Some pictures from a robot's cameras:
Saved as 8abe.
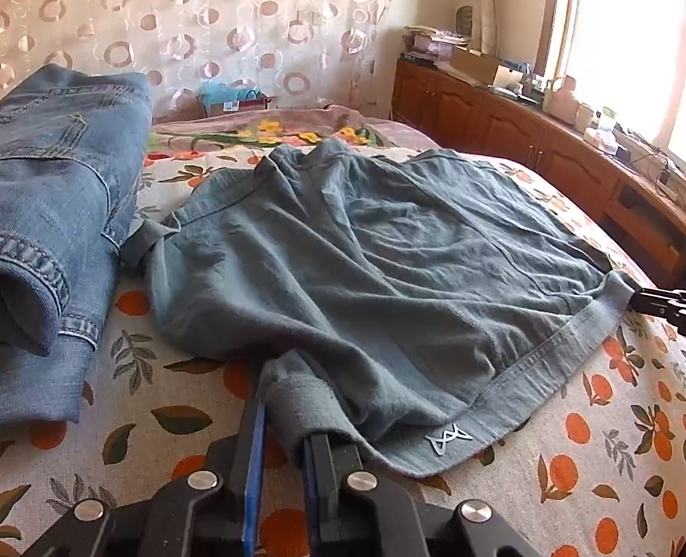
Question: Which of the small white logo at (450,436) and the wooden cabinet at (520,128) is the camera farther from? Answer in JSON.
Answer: {"estimate": "wooden cabinet"}

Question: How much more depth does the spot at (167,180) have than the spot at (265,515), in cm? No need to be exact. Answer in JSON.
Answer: {"estimate_cm": 18}

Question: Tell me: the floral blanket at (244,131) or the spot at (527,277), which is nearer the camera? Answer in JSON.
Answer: {"estimate": "spot at (527,277)"}

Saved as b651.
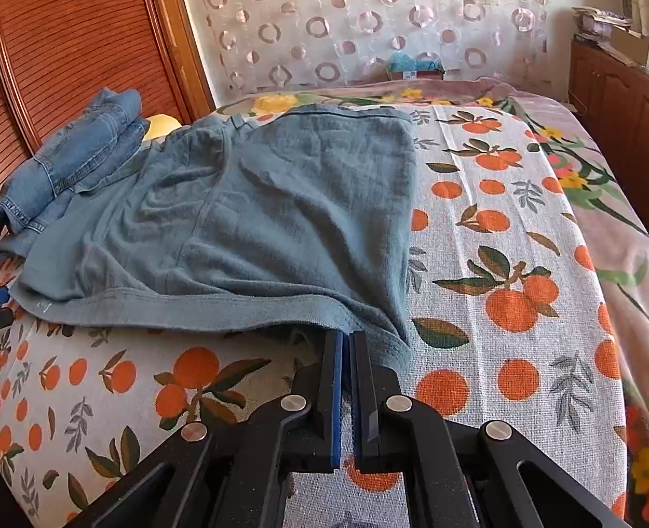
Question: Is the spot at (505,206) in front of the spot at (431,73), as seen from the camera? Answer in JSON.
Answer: {"estimate": true}

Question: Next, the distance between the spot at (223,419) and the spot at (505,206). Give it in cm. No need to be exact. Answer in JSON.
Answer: {"estimate_cm": 21}

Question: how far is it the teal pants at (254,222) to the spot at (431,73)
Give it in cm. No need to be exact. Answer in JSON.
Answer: {"estimate_cm": 183}

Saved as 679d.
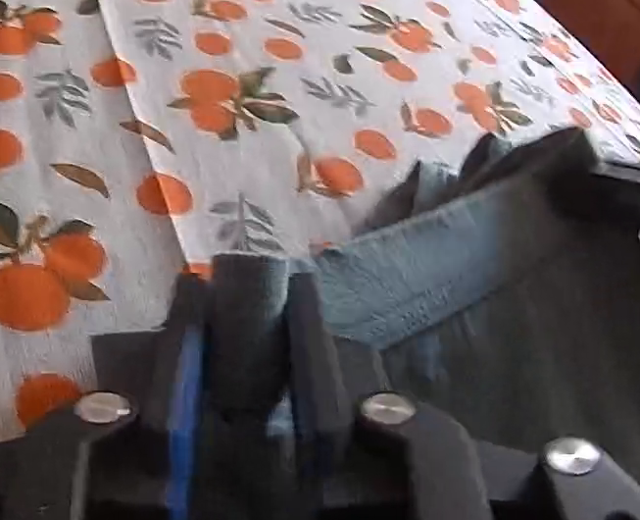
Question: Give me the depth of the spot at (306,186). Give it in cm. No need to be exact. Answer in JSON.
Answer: {"estimate_cm": 25}

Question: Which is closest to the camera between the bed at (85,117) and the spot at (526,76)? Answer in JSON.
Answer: {"estimate": "bed at (85,117)"}

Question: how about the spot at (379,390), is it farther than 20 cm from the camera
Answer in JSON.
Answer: {"estimate": false}

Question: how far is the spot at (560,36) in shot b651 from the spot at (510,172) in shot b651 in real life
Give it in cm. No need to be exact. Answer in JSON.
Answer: {"estimate_cm": 203}

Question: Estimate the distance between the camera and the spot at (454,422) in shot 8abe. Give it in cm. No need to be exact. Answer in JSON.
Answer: {"estimate_cm": 16}

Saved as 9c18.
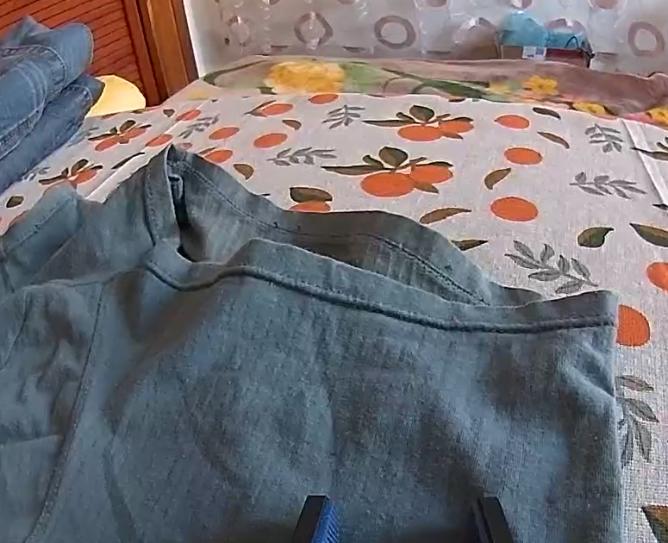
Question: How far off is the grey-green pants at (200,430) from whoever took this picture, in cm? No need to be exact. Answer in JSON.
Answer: {"estimate_cm": 14}

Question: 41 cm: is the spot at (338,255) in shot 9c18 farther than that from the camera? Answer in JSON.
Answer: {"estimate": false}

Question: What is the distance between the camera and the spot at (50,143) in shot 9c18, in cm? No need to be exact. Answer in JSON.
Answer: {"estimate_cm": 43}

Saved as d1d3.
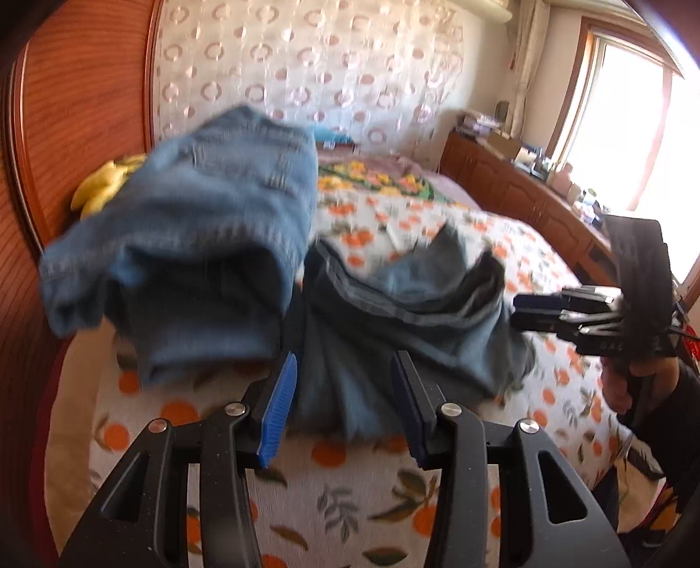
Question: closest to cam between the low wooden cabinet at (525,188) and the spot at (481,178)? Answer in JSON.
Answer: {"estimate": "low wooden cabinet at (525,188)"}

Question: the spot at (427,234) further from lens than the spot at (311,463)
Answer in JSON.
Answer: {"estimate": true}

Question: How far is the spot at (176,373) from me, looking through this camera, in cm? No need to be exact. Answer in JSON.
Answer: {"estimate_cm": 13}

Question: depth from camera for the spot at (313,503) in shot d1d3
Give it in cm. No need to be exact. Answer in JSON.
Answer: {"estimate_cm": 12}

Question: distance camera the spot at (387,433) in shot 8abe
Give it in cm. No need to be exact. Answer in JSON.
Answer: {"estimate_cm": 15}

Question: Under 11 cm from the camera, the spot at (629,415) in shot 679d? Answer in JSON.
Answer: {"estimate": false}

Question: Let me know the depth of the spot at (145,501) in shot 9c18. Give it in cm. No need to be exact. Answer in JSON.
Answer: {"estimate_cm": 13}

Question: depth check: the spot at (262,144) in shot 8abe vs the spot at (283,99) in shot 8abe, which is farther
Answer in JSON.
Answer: {"estimate": "spot at (283,99) in shot 8abe"}

